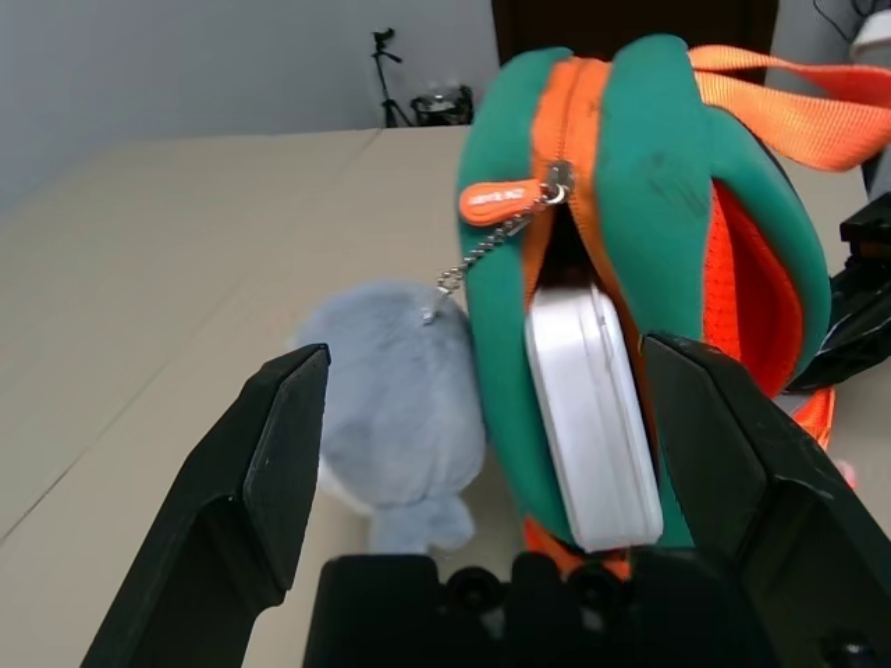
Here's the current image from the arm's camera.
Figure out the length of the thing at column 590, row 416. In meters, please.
0.087
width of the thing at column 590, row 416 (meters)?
0.029
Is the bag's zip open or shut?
The bag's zip is partly open.
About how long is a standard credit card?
A standard credit card is about 8.6 centimetres long.
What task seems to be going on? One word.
Packing
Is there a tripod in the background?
Yes, a black one.
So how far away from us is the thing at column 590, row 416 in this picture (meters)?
0.171
